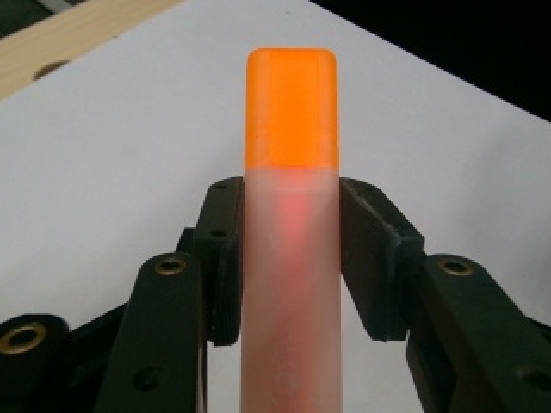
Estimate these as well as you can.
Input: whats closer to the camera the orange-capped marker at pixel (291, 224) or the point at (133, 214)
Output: the orange-capped marker at pixel (291, 224)
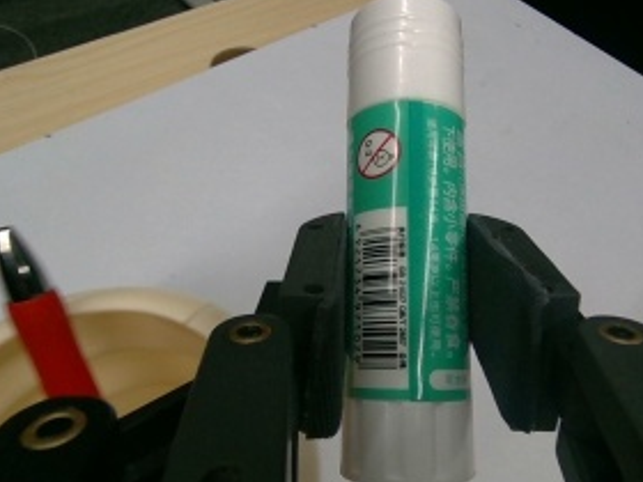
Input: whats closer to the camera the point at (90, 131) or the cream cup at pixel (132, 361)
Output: the cream cup at pixel (132, 361)
